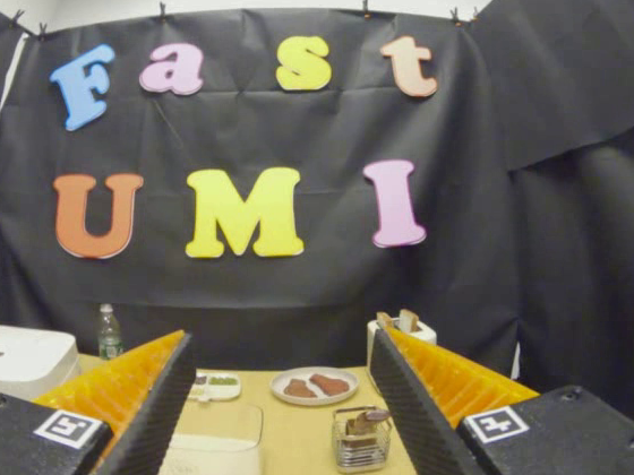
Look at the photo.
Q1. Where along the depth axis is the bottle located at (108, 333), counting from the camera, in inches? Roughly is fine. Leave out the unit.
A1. 29

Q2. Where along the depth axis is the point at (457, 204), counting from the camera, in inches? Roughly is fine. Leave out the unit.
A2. 45

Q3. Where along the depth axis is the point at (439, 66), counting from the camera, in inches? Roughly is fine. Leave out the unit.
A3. 47

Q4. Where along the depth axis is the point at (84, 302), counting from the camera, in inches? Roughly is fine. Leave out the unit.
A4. 37

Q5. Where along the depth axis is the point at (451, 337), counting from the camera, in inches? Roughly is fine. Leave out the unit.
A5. 43

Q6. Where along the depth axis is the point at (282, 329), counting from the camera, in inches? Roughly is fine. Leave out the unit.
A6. 41

